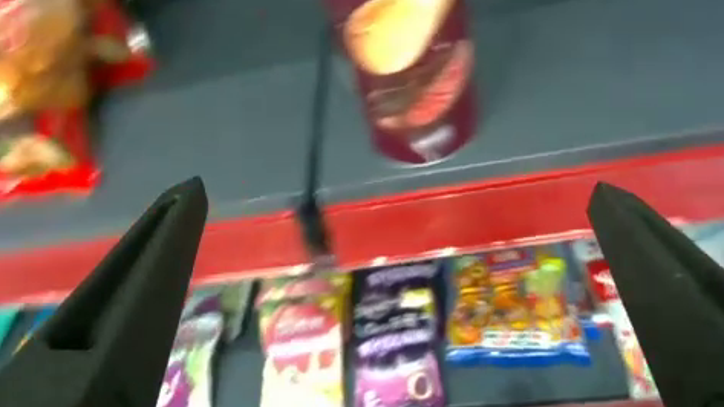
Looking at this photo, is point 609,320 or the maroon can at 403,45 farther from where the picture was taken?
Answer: Farther: point 609,320
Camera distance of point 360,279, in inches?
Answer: I'd estimate 26.6 in.
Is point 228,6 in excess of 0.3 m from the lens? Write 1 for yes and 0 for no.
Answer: 1
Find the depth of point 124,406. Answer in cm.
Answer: I'd say 8.3 cm.
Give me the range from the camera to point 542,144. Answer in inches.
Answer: About 10.1 in.
